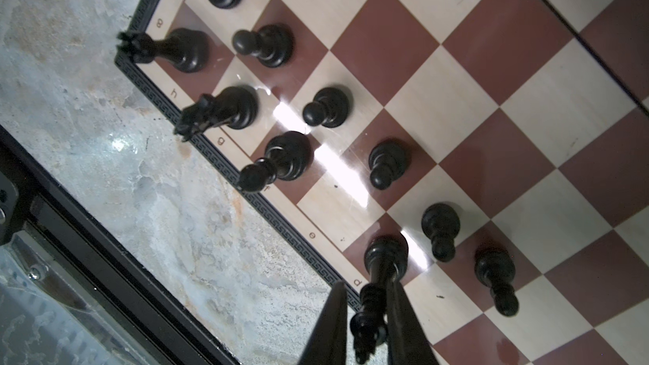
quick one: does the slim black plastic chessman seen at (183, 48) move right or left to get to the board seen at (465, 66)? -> Right
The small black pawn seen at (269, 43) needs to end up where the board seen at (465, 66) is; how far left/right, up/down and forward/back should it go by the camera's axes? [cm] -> Right 7.4 cm, down 0.9 cm, back 0.2 cm
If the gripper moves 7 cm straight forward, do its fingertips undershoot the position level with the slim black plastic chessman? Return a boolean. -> False
